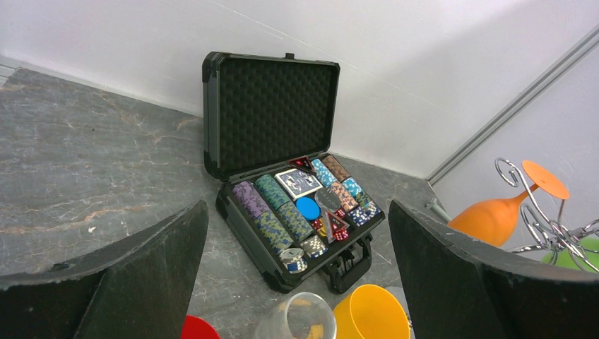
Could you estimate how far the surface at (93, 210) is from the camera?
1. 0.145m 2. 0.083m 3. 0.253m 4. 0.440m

4.

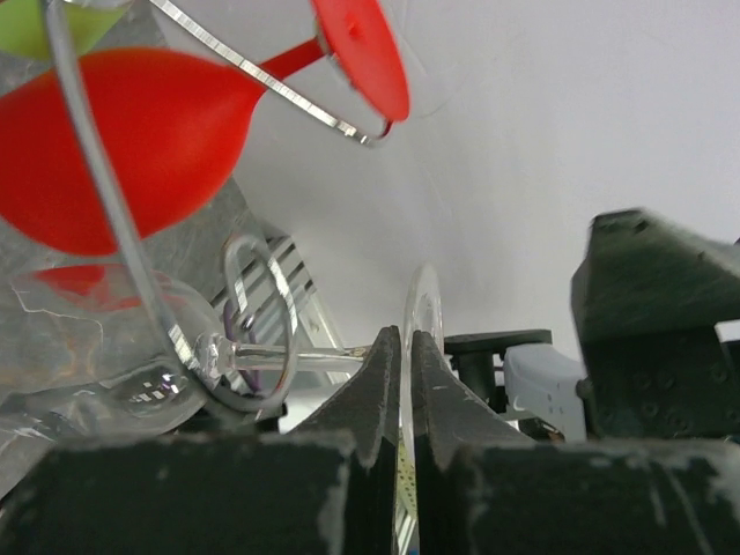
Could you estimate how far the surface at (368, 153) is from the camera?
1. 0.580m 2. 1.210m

1.

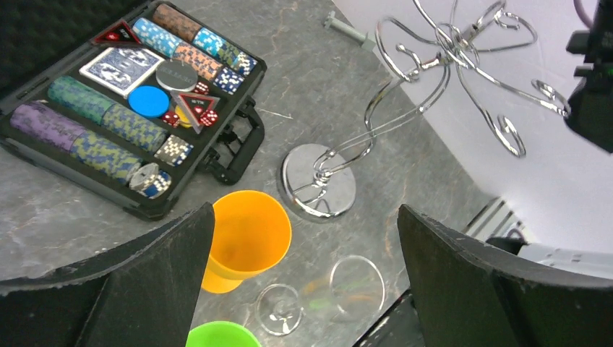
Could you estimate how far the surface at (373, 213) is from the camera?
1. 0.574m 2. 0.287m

1.

